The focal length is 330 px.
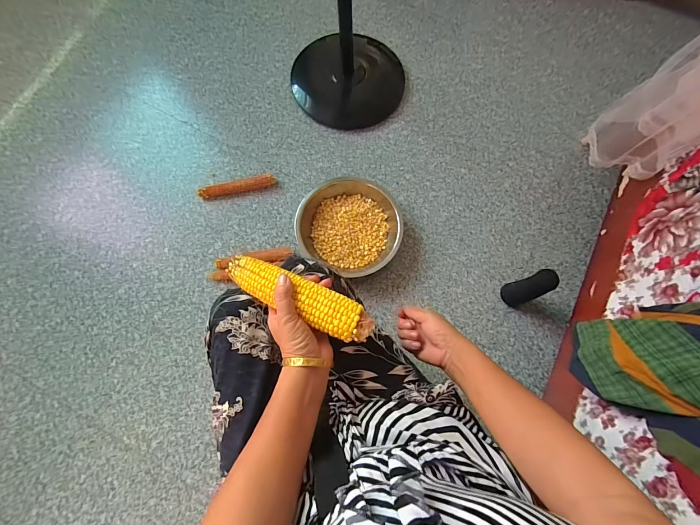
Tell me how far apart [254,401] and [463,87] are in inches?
45.30

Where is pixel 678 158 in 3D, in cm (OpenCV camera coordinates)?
(66.9, -21.2, 66.6)

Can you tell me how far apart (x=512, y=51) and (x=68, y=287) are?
1588mm

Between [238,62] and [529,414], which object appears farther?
[238,62]

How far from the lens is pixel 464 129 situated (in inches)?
41.39

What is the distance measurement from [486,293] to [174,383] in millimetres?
850

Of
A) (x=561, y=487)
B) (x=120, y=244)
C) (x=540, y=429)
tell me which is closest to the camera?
(x=561, y=487)

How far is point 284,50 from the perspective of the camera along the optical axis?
1.13 meters

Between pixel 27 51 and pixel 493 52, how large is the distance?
1627 mm

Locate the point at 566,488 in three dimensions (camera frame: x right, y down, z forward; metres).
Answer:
(0.202, 0.211, 0.306)

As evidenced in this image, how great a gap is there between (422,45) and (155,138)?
95.6 centimetres

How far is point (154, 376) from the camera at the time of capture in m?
0.82

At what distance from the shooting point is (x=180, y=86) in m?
1.09

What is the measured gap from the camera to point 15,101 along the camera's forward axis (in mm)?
1083

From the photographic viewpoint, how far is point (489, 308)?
2.930 feet

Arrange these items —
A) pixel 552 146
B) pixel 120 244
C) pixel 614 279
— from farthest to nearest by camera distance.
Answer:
pixel 552 146 > pixel 120 244 > pixel 614 279

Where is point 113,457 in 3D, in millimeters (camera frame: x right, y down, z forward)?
(-551, 454, 761)

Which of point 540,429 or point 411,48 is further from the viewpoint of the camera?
point 411,48

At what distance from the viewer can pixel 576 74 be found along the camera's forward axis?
1.14 meters

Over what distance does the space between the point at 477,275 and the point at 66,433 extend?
3.620ft

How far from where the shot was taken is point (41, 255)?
90.7 centimetres

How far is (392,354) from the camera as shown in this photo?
43.7cm

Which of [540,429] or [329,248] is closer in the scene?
[540,429]
